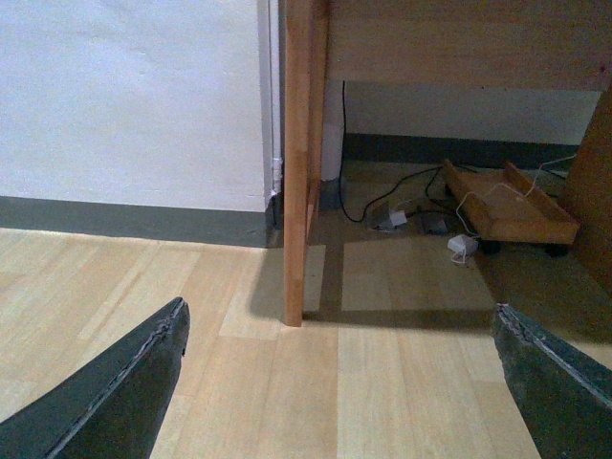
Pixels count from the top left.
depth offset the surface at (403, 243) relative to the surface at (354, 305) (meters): 0.229
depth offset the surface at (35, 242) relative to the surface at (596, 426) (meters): 0.981
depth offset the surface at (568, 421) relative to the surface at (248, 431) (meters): -0.524
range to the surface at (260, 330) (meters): 0.792
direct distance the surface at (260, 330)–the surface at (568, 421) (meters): 0.749
